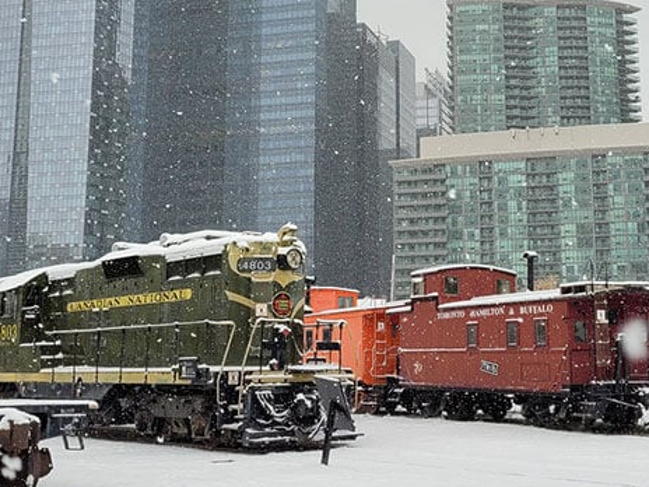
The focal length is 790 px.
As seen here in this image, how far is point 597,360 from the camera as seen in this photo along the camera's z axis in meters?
19.1

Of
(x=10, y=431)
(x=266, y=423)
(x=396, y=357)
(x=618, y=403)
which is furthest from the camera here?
(x=396, y=357)

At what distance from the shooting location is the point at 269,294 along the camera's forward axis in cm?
1600

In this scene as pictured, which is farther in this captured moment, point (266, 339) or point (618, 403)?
point (618, 403)

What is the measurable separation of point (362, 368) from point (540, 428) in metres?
8.11

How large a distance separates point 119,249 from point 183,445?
502 centimetres

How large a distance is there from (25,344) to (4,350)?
30.6 inches

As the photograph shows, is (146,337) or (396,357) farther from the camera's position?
(396,357)

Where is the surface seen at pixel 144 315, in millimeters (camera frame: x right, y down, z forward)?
(-3927, 1608, 17919)

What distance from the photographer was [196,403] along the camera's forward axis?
16.1 meters

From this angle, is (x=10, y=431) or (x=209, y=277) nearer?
(x=10, y=431)

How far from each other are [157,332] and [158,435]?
2248mm

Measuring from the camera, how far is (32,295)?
20.6m

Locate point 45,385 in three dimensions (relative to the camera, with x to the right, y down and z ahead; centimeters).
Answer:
(-656, 339, 1946)

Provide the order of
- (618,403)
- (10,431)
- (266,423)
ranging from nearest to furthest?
(10,431) → (266,423) → (618,403)

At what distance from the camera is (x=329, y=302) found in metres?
29.6

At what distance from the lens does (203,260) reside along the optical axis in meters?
16.7

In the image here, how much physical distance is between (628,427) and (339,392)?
878 centimetres

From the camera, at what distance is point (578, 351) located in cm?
1917

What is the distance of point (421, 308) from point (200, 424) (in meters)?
10.7

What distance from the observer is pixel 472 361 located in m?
22.5

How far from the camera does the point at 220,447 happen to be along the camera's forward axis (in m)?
16.1

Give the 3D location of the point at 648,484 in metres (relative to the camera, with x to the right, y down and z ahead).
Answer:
(4.48, 3.36, 10.37)
